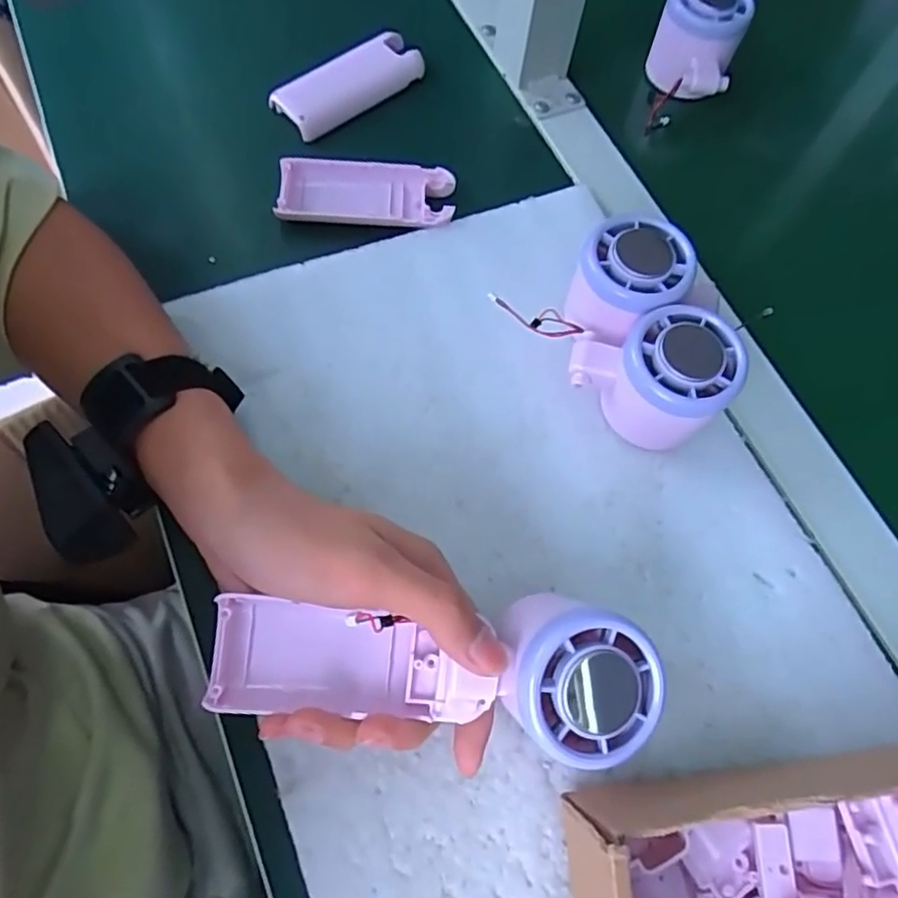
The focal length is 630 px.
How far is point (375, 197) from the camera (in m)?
0.372
